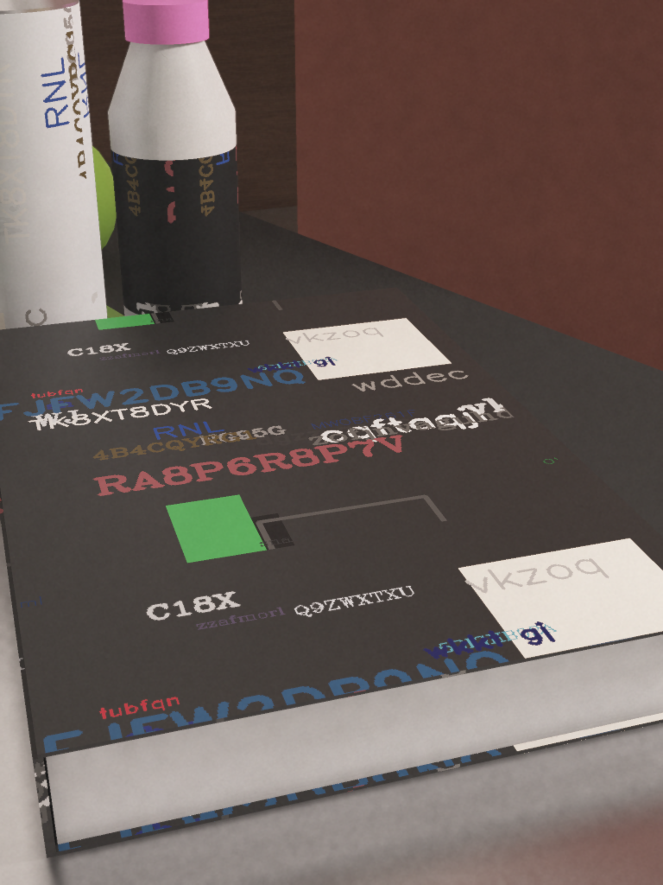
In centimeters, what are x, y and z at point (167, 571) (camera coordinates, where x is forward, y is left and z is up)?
(28.7, 3.8, -3.0)

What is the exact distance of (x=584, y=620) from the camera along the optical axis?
0.270 meters

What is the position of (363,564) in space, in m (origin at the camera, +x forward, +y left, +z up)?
(0.290, -0.007, -0.029)

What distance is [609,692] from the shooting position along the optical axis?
272mm

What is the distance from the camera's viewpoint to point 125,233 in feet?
1.506

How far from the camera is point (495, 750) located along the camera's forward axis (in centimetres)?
26.9

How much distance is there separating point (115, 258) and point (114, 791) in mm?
385

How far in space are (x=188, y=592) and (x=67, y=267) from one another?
19.3cm

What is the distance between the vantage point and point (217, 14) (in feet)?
10.724

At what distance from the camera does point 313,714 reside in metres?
0.249

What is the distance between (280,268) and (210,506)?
278 mm

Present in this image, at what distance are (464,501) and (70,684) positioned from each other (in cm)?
11.6

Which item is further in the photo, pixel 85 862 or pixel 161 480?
pixel 161 480

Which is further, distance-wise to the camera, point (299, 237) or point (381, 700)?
point (299, 237)

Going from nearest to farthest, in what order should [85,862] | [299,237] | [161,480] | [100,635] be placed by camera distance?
[85,862], [100,635], [161,480], [299,237]

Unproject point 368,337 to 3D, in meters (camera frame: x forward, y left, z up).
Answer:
(0.419, -0.013, 0.036)

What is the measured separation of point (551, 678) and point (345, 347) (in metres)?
0.173

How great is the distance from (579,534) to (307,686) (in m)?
0.089

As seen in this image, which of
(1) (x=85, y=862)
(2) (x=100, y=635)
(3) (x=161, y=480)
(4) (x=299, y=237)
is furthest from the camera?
(4) (x=299, y=237)

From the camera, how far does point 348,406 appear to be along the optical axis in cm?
36.9

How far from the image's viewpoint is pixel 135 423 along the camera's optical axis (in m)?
0.359

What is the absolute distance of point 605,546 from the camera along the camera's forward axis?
0.975ft
